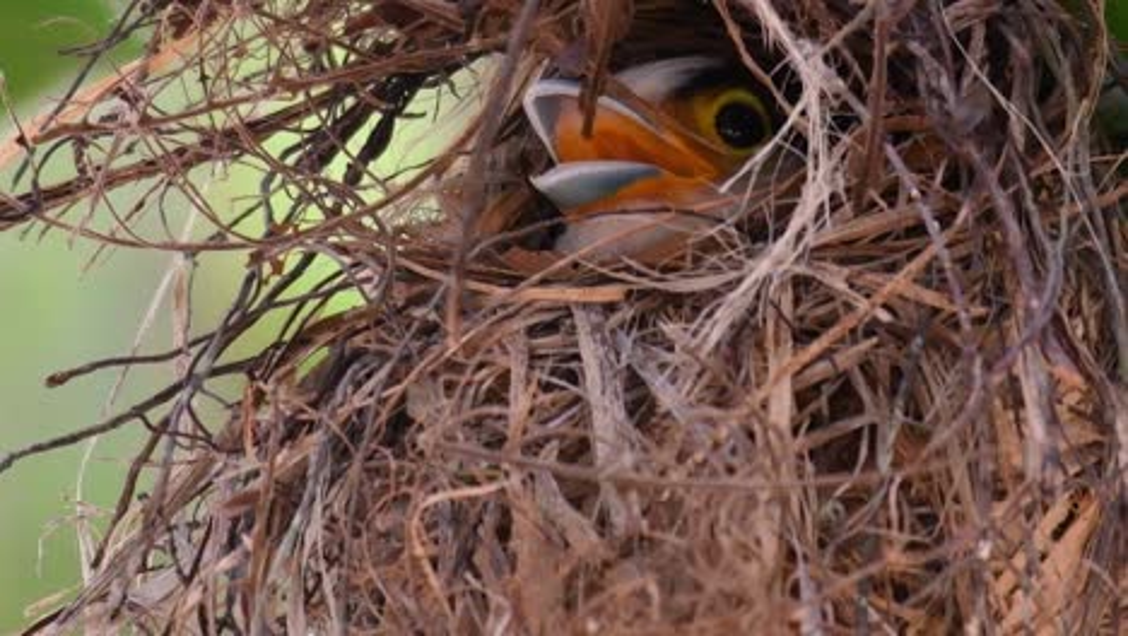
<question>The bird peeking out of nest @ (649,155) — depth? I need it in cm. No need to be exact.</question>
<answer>34 cm.</answer>
